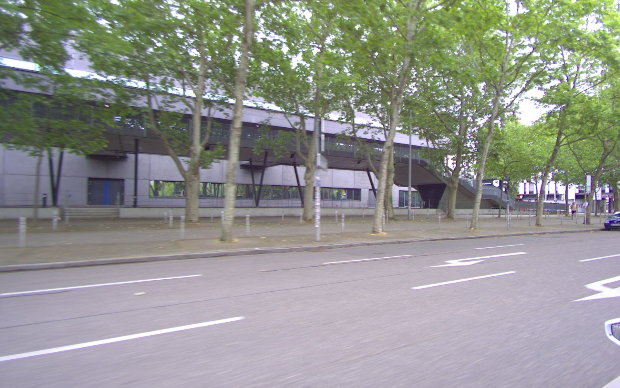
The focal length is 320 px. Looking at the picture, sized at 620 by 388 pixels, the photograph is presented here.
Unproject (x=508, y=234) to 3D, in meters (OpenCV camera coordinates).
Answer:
(9.72, 1.84, 15.75)

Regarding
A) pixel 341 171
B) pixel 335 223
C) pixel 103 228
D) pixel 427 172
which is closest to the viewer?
pixel 103 228

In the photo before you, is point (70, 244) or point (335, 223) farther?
point (335, 223)

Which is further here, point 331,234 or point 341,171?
point 341,171

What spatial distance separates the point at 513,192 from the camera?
2907 inches

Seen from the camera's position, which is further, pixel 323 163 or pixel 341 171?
pixel 341 171

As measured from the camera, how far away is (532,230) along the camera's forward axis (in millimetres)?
18795

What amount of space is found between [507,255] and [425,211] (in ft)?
69.0

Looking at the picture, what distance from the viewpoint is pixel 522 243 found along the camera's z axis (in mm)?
11818

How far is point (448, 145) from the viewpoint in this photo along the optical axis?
2850 cm

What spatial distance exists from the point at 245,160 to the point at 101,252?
27.8 metres

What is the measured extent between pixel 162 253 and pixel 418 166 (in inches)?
1264

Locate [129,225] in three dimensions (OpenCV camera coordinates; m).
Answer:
(-8.86, 1.37, 15.43)

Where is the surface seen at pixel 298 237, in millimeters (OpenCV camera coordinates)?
(-583, 1611, 13005)

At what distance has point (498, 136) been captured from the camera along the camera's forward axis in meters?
28.2

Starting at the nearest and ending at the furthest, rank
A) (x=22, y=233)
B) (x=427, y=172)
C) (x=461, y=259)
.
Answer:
1. (x=461, y=259)
2. (x=22, y=233)
3. (x=427, y=172)

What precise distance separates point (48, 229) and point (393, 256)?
46.4 feet

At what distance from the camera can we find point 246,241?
11.3 metres

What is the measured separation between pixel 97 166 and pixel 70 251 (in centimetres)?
2631

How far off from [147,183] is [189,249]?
88.7ft

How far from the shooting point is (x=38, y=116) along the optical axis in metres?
15.6

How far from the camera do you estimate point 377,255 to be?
903cm

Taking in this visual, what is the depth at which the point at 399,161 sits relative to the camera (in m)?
35.5
